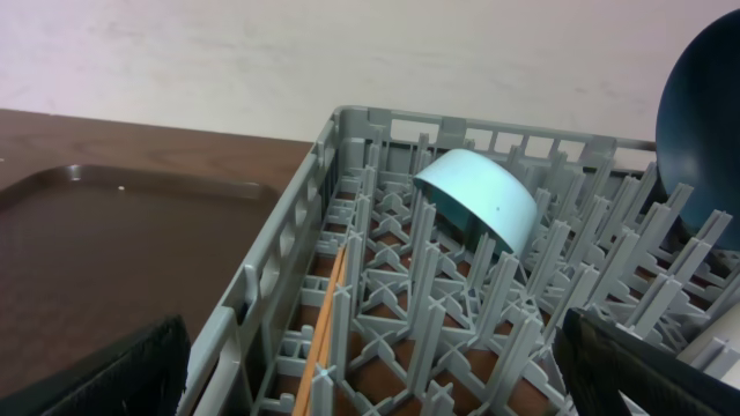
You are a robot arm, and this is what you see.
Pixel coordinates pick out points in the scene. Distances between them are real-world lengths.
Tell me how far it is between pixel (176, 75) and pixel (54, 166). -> 21.4 cm
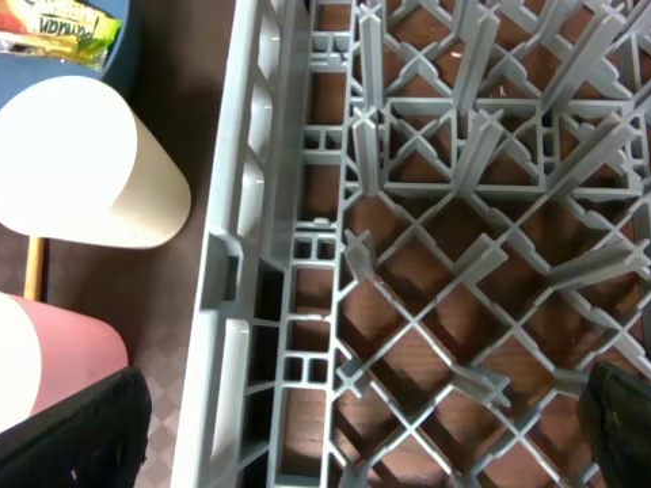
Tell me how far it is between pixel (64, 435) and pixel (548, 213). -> 25.0 cm
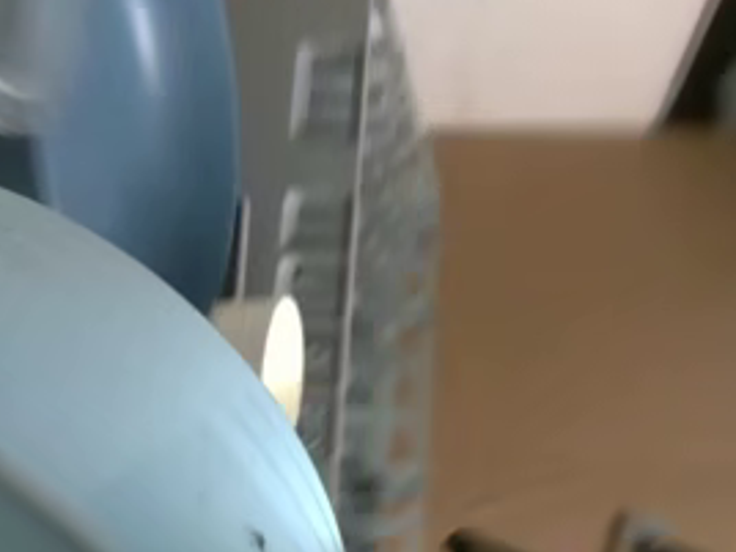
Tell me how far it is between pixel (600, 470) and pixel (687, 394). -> 14.0 cm
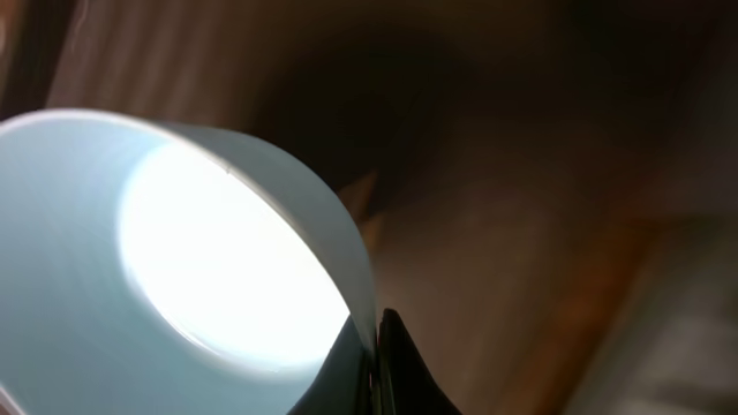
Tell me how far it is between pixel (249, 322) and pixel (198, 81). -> 13.1 cm
